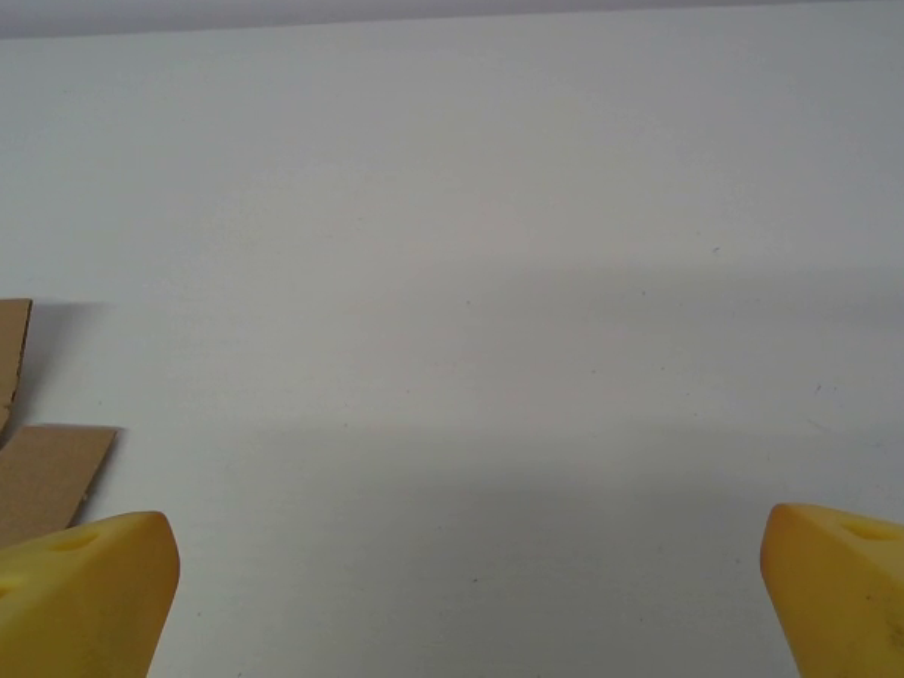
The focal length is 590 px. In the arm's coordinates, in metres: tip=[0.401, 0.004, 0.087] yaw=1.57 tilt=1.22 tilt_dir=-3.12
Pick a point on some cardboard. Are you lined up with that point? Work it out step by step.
Cardboard: pixel (28, 497)
Spot straight below the gripper: (483, 655)
Gap right in the picture ≈ -0.142 m
Gap up in the picture ≈ 0.047 m
Picture right, in the arm's axes = (cos(yaw), sin(yaw)) = (cos(1.57), sin(1.57)) = (0.001, 1.000)
Picture up, in the arm's axes = (-sin(yaw), cos(yaw)) = (-1.000, 0.001)
Move = gap right · picture right + gap up · picture up = -0.142 · (0.001, 1.000) + 0.047 · (-1.000, 0.001) = (-0.047, -0.142) m
New position = tip + move = (0.401, 0.004) + (-0.047, -0.142) = (0.354, -0.138) m
Distance to move = √((-0.047)² + (-0.142)²) = 0.150 m
Lined up (within 0.02 m)? 0.150 ≥ 0.02, so no
